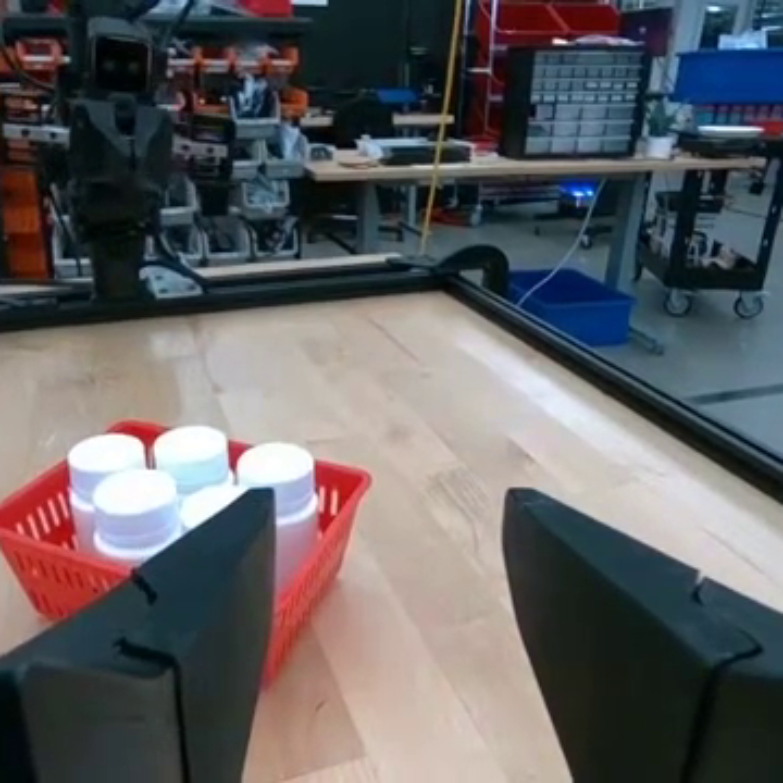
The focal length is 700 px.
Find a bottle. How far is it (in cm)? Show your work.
Location: (138, 529)
Edge pixels: (94, 517), (179, 517)
Span in pixels = 179 - 94 = 85 px
Physical span ≈ 3.5 cm
Distance from the camera = focal length · physical span / span in pixels = 700 · 3.5 / 85 = 28.8 cm
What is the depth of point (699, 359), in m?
2.75
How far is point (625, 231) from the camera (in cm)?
293.5
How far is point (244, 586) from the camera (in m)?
0.08
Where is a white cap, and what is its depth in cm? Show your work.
Location: (109, 455)
Edge pixels: (69, 481), (135, 439)
Span in pixels = √((135 - 69)² + (481 - 439)²) = 78 px
Physical span ≈ 3.7 cm
Distance from the camera = focal length · physical span / span in pixels = 700 · 3.7 / 78 = 33.2 cm
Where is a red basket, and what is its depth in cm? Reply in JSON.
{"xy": [66, 577], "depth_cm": 30.1}
